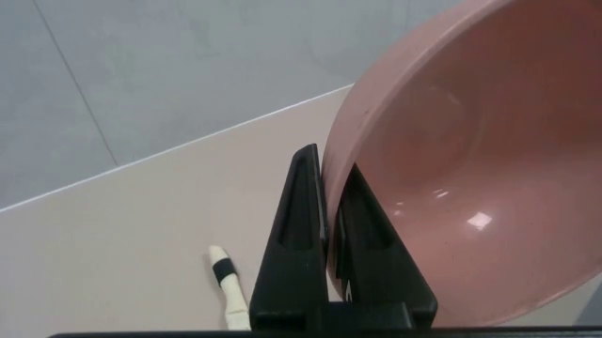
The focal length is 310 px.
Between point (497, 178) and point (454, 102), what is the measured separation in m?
0.05

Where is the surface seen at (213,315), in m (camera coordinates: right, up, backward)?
(-0.085, -0.143, -0.307)

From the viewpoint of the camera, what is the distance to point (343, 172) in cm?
8.5

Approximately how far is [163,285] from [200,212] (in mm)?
126

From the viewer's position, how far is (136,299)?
32.5 cm

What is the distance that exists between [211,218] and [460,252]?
1.144ft

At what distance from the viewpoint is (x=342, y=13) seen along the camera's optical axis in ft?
2.39

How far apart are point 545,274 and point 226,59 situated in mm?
594

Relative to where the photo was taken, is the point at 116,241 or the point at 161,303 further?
the point at 116,241

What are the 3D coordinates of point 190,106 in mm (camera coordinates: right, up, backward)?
(-212, 132, -603)

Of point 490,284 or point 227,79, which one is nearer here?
point 490,284

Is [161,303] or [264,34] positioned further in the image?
[264,34]

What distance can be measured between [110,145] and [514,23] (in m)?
0.60

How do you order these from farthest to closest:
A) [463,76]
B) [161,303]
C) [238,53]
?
[238,53] → [161,303] → [463,76]

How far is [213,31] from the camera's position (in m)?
0.56

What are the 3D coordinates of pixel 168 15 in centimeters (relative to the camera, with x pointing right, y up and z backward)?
(-21.3, 26.2, -50.3)

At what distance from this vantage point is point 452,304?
139 millimetres

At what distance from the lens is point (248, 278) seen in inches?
13.57

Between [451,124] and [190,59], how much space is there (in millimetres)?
528

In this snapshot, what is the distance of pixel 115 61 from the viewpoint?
488 millimetres

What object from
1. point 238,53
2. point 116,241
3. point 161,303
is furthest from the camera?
point 238,53

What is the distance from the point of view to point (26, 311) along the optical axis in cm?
31.7

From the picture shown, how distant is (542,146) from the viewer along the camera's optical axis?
145 millimetres
